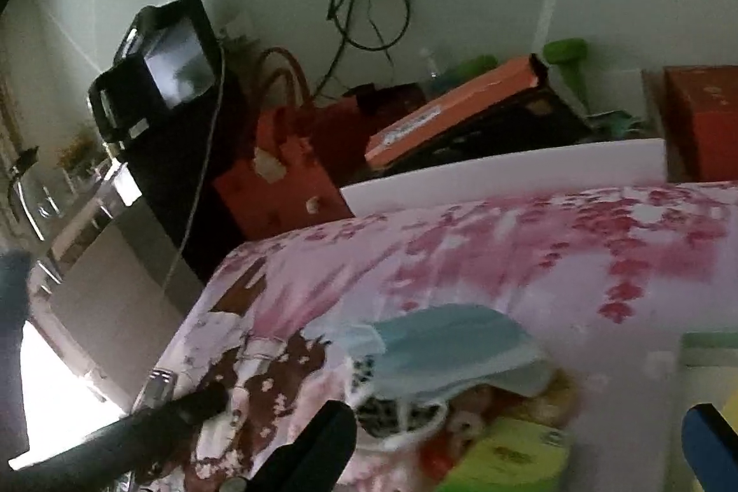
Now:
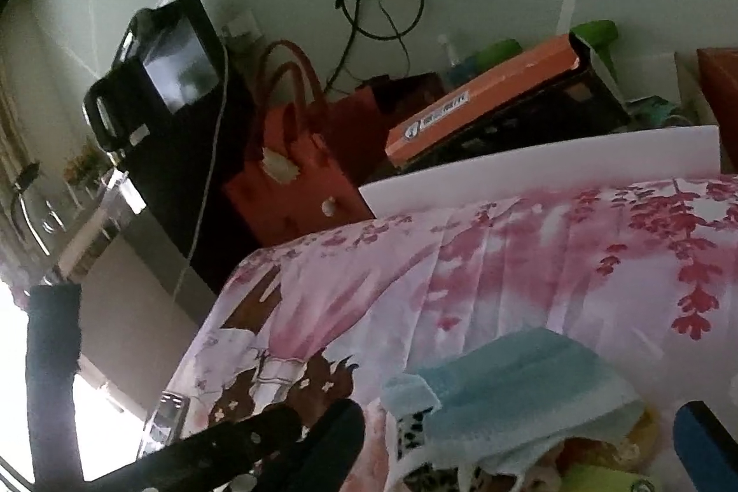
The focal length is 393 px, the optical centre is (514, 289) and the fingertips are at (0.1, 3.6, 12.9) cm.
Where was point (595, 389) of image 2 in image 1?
[514, 350]
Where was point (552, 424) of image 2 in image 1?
[474, 372]
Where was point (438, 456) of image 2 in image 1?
[381, 389]
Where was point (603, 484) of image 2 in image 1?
[521, 432]
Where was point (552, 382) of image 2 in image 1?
[480, 341]
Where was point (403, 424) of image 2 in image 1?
[359, 370]
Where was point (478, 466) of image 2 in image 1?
[414, 403]
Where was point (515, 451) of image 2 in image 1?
[442, 389]
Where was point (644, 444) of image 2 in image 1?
[562, 406]
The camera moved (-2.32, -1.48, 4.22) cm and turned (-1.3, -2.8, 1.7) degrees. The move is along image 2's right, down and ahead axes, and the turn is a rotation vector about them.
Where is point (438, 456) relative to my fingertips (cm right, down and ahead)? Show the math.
Match in image 1: (381, 389)
Lens distortion: small
Without the rotation = (381, 389) rotated by (1.3, 2.8, -1.7) degrees = (406, 382)
Parallax in y = 382 − 456 = -74 px
Pixels from centre = 382 − 289 = 93 px
Depth = (focal length × move down − pixels from centre × move ahead) / parallax = (393 × (-1.48) − 93 × 4.22) / (-74) = (-581.64 − 392.46) / (-74) = -974.1 / (-74) = 13.2 cm
Right of the camera ≈ -2.8 cm
Down from the camera ≈ 6.1 cm
From the fingertips = (right, down, depth) − fingertips = (-2.8, 6.1, 13.2) − (0.1, 3.6, 12.9) = (-2.9, 2.5, 0.3) cm
Between the fingers? no
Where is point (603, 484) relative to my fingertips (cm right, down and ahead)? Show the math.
Match in image 1: (521, 432)
Lens distortion: too large to triangulate
Depth by eye ≈ 15.1 cm
Right of the camera ≈ 3.8 cm
Down from the camera ≈ 8.3 cm
From the fingertips = (right, down, depth) − fingertips = (3.8, 8.3, 15.1) − (0.1, 3.6, 12.9) = (3.7, 4.7, 2.2) cm
Between the fingers? no
